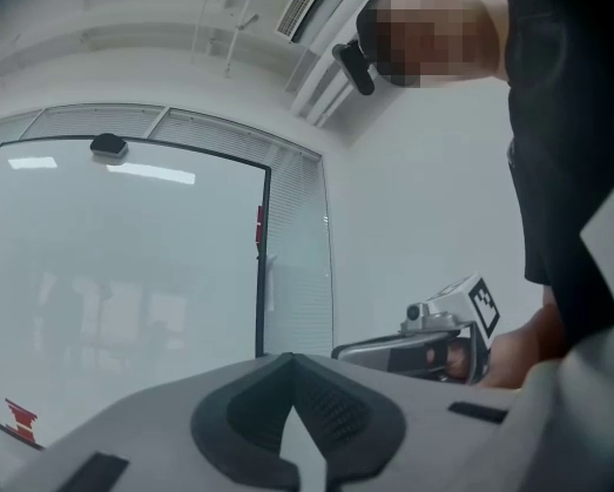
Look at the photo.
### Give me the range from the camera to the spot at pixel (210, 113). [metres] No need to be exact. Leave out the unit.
0.89

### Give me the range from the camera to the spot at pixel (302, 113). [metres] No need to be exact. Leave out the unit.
1.35

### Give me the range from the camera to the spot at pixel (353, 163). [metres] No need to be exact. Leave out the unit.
1.36

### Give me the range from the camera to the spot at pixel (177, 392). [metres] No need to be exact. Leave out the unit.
0.04

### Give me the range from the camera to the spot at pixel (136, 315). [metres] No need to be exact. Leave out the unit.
0.26

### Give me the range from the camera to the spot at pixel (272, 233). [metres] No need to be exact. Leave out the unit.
0.85

